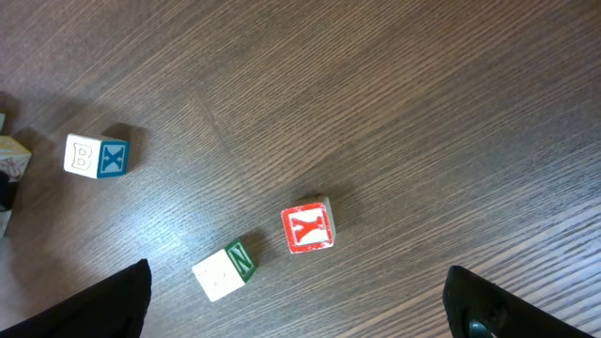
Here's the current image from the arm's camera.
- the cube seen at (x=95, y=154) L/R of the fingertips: Left
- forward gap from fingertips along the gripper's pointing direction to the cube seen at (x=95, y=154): 13.7 centimetres
